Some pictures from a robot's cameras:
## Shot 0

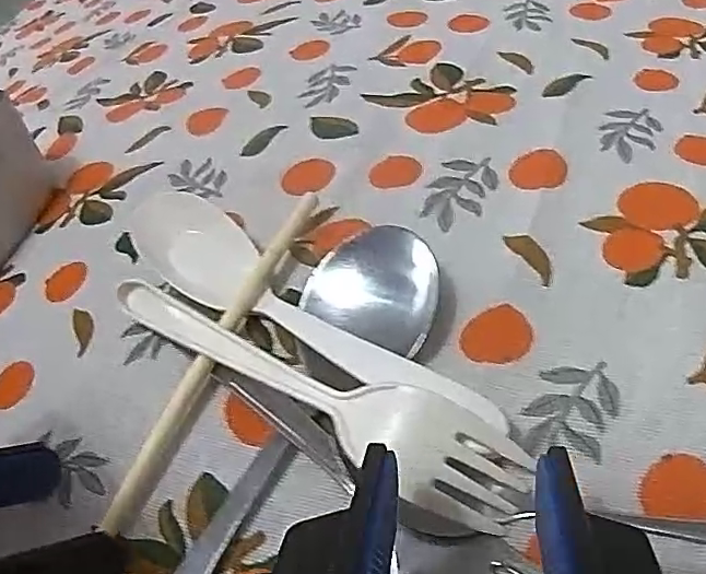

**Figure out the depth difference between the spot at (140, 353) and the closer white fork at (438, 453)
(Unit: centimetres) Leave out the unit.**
7.1

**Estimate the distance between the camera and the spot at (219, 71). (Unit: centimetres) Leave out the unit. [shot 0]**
34.4

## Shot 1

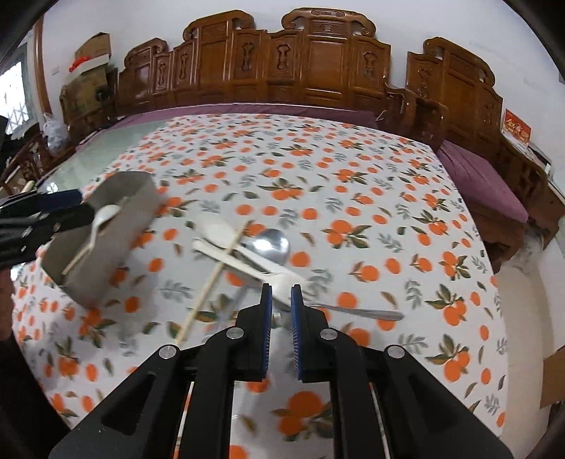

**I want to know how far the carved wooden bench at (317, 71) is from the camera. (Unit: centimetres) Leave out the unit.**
92.1

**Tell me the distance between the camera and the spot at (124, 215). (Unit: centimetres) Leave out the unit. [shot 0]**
27.2

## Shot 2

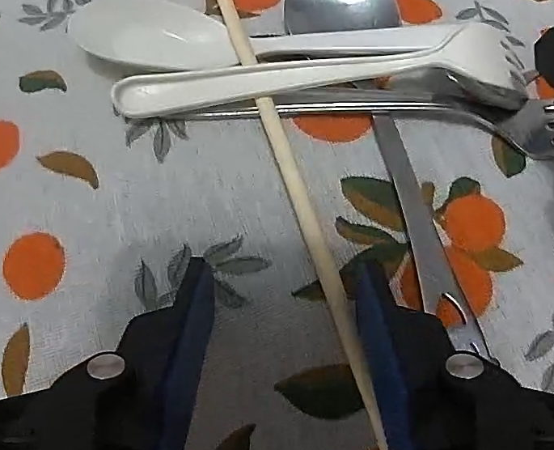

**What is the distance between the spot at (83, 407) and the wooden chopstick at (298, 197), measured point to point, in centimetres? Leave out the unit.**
9.1

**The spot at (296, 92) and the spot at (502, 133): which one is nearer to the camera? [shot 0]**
spot at (502, 133)

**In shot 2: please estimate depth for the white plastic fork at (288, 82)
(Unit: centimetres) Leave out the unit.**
15.2

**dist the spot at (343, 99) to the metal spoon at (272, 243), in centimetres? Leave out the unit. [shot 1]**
111.9

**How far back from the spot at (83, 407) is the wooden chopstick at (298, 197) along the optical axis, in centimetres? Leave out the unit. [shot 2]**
7.4

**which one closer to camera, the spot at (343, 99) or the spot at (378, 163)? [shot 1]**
spot at (378, 163)

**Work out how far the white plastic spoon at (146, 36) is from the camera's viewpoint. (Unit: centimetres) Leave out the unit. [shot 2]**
16.1

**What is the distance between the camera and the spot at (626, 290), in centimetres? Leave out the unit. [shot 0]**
18.5

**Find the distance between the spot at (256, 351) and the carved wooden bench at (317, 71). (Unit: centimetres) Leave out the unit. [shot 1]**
129.6

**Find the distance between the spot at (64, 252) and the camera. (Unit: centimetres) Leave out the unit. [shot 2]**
13.6

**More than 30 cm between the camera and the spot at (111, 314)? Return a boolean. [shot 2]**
False

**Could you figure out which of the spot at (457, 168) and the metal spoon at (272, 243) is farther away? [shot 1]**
spot at (457, 168)

